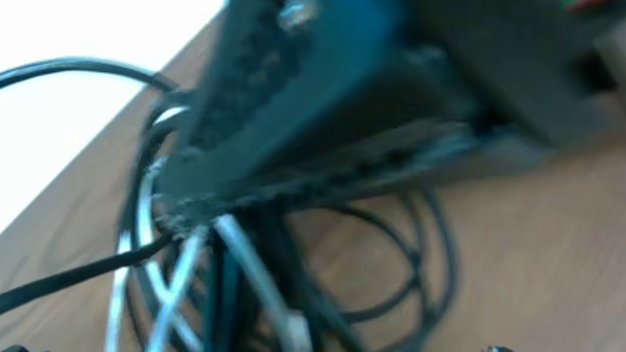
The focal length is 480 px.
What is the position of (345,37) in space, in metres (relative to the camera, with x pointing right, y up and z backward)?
(0.004, 0.019, -0.068)

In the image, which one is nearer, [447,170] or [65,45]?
[447,170]

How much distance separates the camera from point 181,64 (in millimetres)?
568

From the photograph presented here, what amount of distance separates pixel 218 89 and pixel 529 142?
0.202 ft

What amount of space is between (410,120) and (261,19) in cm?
3.8

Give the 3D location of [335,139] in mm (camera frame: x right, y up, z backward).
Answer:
(3, 6, -78)

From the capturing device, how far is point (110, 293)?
0.381 metres

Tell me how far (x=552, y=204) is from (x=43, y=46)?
18.43 inches

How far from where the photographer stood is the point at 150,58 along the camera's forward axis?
1.843ft

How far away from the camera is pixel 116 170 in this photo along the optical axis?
481mm

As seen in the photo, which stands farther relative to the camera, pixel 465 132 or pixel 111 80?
pixel 111 80

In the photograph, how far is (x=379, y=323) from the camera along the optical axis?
0.995 feet

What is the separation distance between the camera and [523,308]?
0.940 feet

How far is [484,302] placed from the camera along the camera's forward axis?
0.966ft

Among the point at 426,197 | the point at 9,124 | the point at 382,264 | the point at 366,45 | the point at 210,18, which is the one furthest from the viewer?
the point at 210,18

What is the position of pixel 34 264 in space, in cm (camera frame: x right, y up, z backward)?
(-26.7, -8.4, -43.0)

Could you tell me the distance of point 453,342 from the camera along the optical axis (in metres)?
0.285

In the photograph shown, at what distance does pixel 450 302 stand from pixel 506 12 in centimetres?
26.7

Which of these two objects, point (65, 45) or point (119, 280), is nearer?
point (119, 280)

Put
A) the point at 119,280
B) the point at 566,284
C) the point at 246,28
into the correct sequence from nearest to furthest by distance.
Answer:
the point at 246,28, the point at 566,284, the point at 119,280

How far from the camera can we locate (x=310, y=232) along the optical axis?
1.188 feet

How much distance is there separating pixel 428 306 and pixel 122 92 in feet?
1.378
